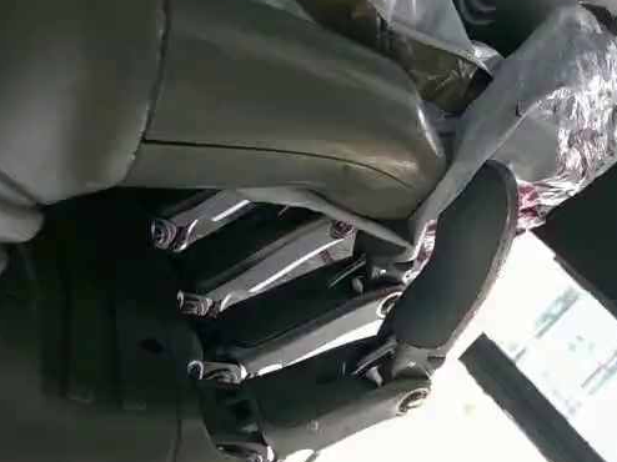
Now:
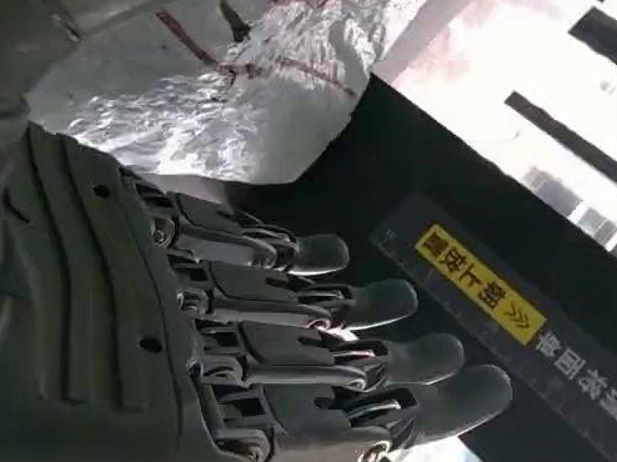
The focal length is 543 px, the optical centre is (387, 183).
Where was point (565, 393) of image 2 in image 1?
out of view
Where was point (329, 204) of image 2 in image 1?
[614, 191]
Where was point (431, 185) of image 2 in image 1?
out of view
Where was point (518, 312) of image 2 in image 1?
out of view
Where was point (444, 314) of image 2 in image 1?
out of view
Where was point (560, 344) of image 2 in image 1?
out of view
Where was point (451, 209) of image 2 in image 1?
out of view
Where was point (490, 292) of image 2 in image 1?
out of view
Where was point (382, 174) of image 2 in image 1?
out of view
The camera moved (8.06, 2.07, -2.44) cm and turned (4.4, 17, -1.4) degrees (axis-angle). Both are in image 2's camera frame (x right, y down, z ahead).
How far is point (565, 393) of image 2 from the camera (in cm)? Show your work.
In image 1: out of view, so can't triangulate
Depth by eye ≈ 33.2 cm
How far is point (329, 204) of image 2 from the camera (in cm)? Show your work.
In image 1: (614, 191)
Lens distortion: small
Without the rotation = (614, 191) rotated by (-4.4, -17, 1.4) degrees = (441, 234)
Shift in x = 441 - 329 = 112 px
Pixels from centre = 441 - 387 = 54 px
Depth = (focal length × move right - pixels from centre × move ahead) / shift = (543 × 8.06 - 54 × (-2.44)) / 112 = (4376.58 - (-131.76)) / 112 = 4508.34 / 112 = 40.3 cm
